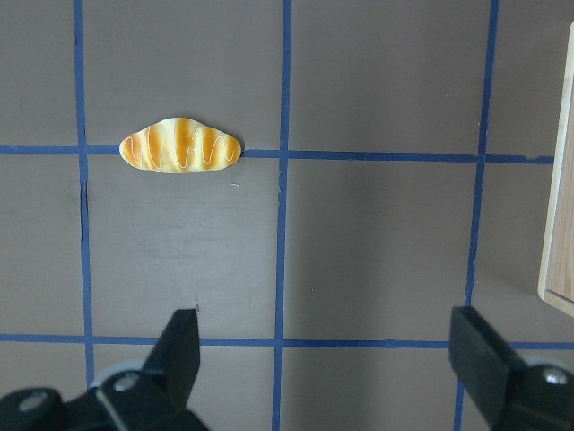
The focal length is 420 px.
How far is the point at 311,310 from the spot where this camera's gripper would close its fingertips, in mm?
385

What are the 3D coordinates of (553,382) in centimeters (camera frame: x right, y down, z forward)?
(5.9, 3.8, 9.6)

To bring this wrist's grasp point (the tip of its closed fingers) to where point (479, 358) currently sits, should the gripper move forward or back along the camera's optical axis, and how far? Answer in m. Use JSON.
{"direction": "back", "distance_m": 0.038}

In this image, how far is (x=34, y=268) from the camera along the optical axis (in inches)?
20.50

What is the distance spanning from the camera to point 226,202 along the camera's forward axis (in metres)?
0.513

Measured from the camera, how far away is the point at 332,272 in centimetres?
52.8

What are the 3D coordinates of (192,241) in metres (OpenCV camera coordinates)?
(-0.126, 0.034, 0.519)

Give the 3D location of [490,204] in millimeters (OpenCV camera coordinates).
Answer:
(243, -12, 520)

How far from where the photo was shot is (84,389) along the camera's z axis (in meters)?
0.544

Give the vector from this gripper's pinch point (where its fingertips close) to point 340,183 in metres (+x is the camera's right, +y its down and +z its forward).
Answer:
(0.045, -0.076, 0.354)

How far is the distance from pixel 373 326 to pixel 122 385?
0.477 metres

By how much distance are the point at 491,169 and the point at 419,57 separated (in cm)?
16.2

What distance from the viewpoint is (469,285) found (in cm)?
53.4

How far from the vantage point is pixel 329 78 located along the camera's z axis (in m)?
0.496

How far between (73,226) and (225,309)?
0.213 meters

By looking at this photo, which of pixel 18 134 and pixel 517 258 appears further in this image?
pixel 517 258

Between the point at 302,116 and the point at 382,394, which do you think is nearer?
the point at 302,116

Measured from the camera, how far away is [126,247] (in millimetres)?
519

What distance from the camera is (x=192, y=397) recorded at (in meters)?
0.548

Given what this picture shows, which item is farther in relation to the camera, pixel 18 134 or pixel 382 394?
pixel 382 394

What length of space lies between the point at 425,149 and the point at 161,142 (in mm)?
310

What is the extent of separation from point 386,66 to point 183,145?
253 mm

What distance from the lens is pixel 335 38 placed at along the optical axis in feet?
1.606

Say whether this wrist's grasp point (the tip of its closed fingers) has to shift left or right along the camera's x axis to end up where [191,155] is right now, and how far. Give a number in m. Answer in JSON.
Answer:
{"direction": "left", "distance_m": 0.127}

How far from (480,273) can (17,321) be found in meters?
0.590
